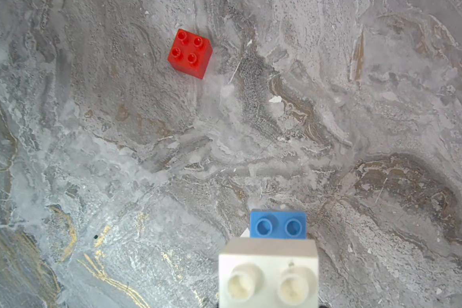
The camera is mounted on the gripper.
Query: Any idea how wide the small red brick @ (189, 55) is, in centimetres? Number only.
Result: 3.5
Query: depth from camera for the small red brick @ (189, 55)
In centimetres, please. Number only.
Result: 25.2
